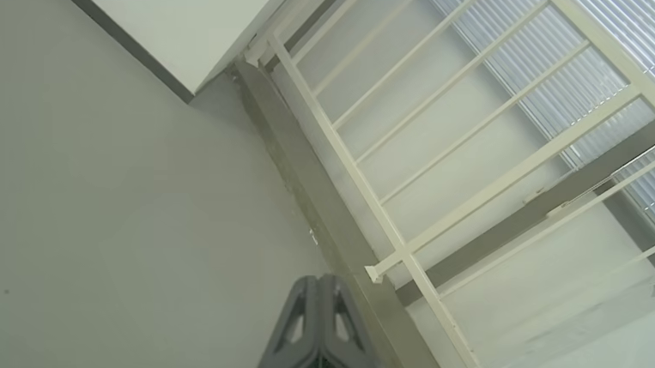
How far off is the spot at <600, 250> from whoever took this picture? Roughly is fine. Say it as you would aloud.
Answer:
one hundred thirteen centimetres
Give me the depth of the spot at <6, 337>. Roughly is fine. Say it as you would aloud.
Answer:
fifty-nine centimetres
How far away does the spot at <141, 308> sit from the point where this was shot? Roughly is fine. Say it as you would aloud.
Answer:
eighty-three centimetres
Along the viewing direction, how far away is the spot at <80, 319>? Roughly is fine. Say it as you would aloud.
Answer:
seventy-one centimetres
